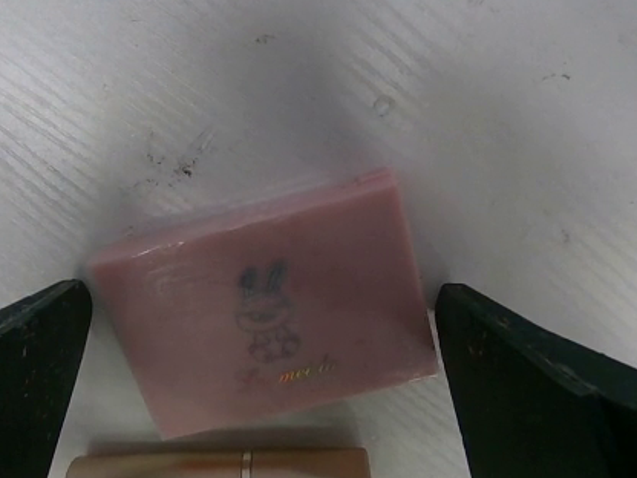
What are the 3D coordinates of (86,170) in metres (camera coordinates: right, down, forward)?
(-0.054, -0.016, 0.136)

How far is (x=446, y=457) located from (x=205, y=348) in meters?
0.076

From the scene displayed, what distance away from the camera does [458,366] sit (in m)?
0.135

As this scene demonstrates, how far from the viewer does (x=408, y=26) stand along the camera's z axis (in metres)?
0.128

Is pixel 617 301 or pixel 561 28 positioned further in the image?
pixel 617 301

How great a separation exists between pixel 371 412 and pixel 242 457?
3.6 cm

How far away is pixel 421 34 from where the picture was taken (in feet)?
0.423

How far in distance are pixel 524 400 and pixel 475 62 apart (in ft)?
0.237

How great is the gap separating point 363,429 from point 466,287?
52 mm

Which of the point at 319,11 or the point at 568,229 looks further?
the point at 568,229

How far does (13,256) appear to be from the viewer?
5.60 inches

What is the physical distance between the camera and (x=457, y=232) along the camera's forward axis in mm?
146

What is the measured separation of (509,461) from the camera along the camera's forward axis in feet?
0.347

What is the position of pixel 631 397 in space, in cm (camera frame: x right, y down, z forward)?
(4.1, 2.1, 8.0)

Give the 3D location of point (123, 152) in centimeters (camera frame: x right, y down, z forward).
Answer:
(-4.5, -2.0, 13.4)

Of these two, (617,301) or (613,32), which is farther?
(617,301)

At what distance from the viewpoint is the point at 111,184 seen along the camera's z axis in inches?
5.40

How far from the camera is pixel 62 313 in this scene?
12.9 cm

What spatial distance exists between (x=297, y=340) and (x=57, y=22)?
0.296ft

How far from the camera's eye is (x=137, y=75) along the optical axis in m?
0.128
